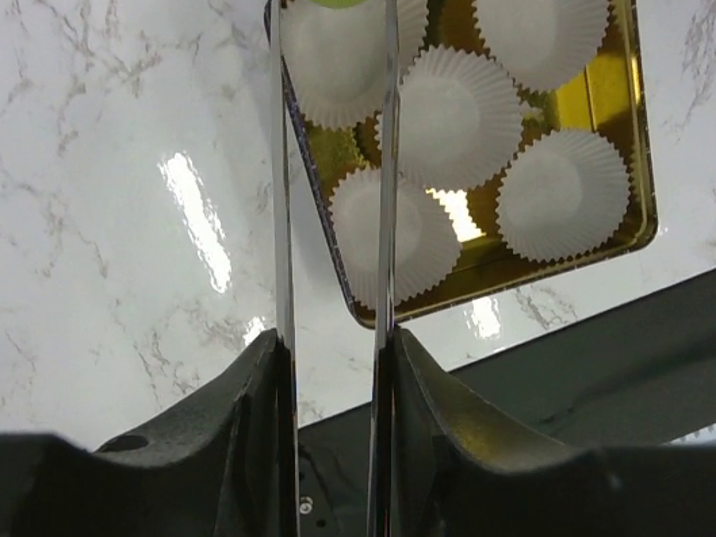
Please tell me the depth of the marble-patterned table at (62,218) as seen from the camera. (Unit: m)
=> approximately 0.289 metres
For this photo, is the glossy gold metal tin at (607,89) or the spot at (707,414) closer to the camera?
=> the glossy gold metal tin at (607,89)
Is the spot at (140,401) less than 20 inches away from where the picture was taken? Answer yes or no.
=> yes
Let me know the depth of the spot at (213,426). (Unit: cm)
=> approximately 7.8 centimetres
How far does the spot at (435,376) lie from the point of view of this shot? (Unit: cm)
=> approximately 10.4 centimetres
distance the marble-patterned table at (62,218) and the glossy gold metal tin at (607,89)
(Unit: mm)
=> approximately 304 millimetres
